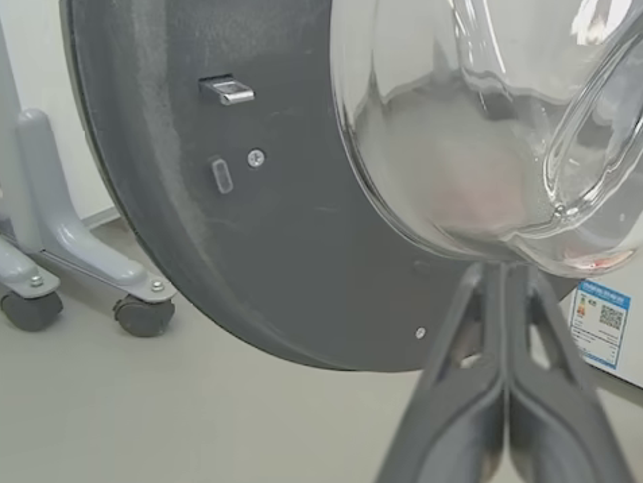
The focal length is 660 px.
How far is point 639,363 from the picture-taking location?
0.643 m

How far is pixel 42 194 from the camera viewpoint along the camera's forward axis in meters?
0.864

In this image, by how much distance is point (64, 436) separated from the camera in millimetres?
649

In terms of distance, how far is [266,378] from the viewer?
0.725 meters

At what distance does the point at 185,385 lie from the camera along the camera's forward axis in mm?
709

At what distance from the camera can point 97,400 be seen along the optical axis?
0.683m

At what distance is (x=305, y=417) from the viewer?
2.244ft
